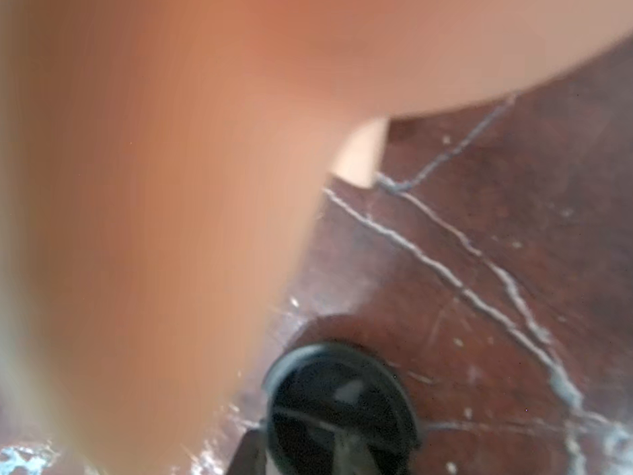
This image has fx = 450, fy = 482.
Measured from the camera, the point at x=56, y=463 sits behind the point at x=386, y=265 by 4.8 centimeters.
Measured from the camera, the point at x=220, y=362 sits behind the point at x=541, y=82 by 3.5 centimeters.
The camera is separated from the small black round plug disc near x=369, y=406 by 10.2 centimeters.
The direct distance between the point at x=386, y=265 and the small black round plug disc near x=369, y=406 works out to 2.9 centimeters.
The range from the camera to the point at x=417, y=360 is 9.9 centimeters.
